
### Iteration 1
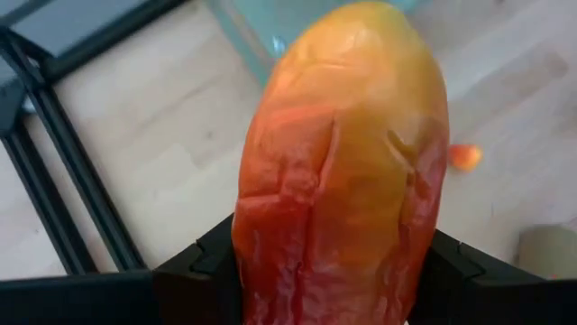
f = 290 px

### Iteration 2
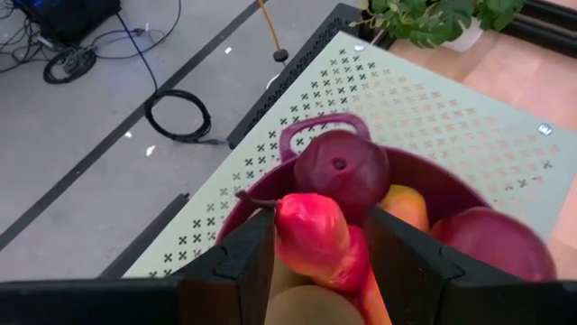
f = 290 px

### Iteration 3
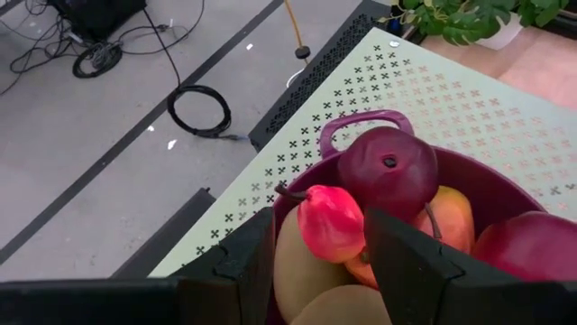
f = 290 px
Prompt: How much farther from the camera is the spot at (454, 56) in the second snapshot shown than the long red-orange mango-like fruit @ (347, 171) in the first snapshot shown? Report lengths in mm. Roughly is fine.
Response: 399 millimeters.

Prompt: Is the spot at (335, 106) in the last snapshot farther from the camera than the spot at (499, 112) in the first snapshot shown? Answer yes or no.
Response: No.

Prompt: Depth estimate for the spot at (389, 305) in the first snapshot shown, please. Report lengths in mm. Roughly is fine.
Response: 70 millimeters.

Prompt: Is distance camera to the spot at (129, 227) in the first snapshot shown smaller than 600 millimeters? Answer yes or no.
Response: Yes.

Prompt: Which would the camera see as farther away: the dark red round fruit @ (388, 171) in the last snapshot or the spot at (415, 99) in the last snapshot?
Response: The spot at (415, 99) in the last snapshot.

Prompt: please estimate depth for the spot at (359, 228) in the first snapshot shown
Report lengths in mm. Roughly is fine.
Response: 64 millimeters.

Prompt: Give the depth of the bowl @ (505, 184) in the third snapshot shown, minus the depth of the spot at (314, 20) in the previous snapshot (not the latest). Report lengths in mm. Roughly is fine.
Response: -1589 millimeters.

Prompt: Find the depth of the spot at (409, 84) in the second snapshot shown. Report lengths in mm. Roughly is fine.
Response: 261 millimeters.

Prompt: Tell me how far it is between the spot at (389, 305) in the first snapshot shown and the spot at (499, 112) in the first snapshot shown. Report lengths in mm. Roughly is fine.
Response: 380 millimeters.

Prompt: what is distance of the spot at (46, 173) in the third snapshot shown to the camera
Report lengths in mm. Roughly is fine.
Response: 1545 millimeters.

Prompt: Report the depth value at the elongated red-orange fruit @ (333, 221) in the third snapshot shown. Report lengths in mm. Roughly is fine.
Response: 106 millimeters.

